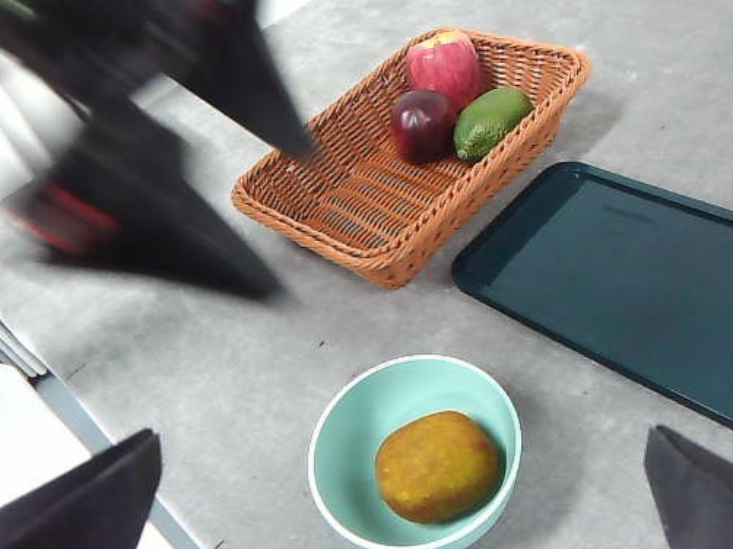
[INFO] distance from camera to the surface at [649, 24]: 68 centimetres
[INFO] line length the surface at [649, 24] to the surface at [580, 142]: 20 centimetres
[INFO] the surface at [684, 140] or the surface at [586, 448] nearer camera: The surface at [586, 448]
[INFO] the surface at [580, 142] camera depth: 58 centimetres
[INFO] Distance (the surface at [684, 140], the surface at [424, 538]): 39 centimetres
[INFO] camera depth of the surface at [424, 538]: 37 centimetres
[INFO] the surface at [586, 448] distance from the surface at [70, 542]: 35 centimetres
[INFO] less depth (the surface at [224, 352] vs the surface at [70, 542]): The surface at [70, 542]
